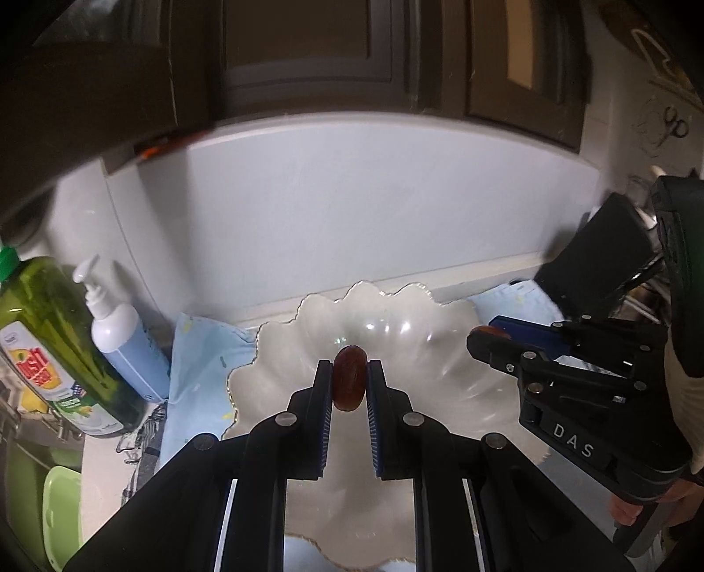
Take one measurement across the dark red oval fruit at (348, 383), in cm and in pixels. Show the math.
True size ~ 3.2 cm
Edges: (347, 411), (350, 345)
Size in the image = sqrt((350 - 347)**2 + (411 - 345)**2) = 66 px
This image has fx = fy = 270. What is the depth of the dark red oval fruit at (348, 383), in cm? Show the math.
Distance from the camera = focal length * true size / size in the image = 270 * 3.2 / 66 = 13.1 cm
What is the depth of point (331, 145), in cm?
21.2
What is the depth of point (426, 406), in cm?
25.6
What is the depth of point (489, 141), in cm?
24.5
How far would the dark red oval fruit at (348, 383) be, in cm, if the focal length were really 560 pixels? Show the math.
Distance from the camera = focal length * true size / size in the image = 560 * 3.2 / 66 = 27.2 cm
